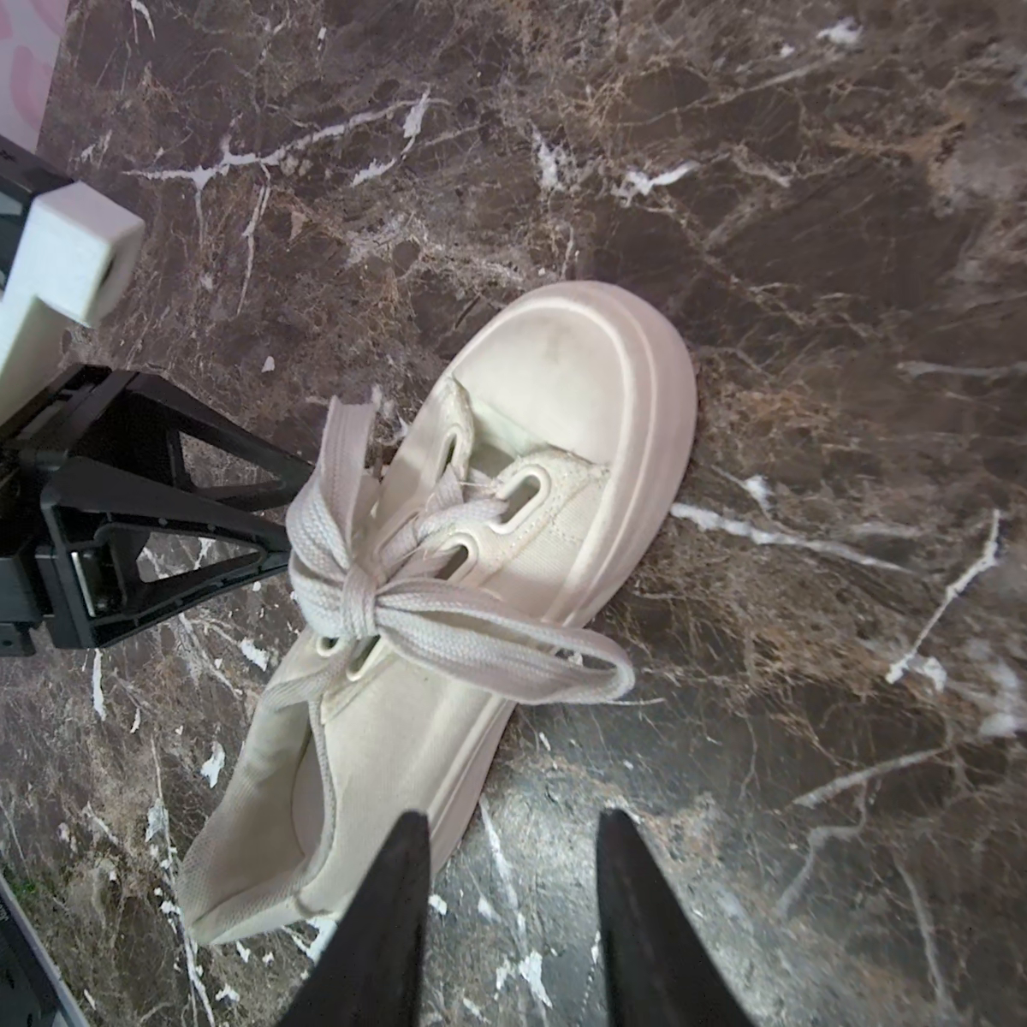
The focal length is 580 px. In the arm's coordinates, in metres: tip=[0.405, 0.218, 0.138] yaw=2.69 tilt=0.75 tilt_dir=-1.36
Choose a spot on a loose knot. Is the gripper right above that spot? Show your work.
Loose knot: pixel (353, 597)
Going straight down, the gripper lands at: (682, 699)
Error right in the image ≈ -0.077 m
Error up in the image ≈ 0.035 m
Image right, in the arm's axes = (cos(yaw), sin(yaw)) = (cos(2.69), sin(2.69)) = (-0.900, 0.436)
Image up, in the arm's axes = (-sin(yaw), cos(yaw)) = (-0.436, -0.900)
Move = error right * image right + error up * image up = -0.077 * (-0.900, 0.436) + 0.035 * (-0.436, -0.900) = (0.054, -0.065) m
Target = tip + move = (0.405, 0.218) + (0.054, -0.065) = (0.459, 0.153) m
Length of the move = sqrt(0.054^2 + (-0.065)^2) = 0.085 m
Lined up (within 0.02 m)? 0.085 >= 0.02, so no
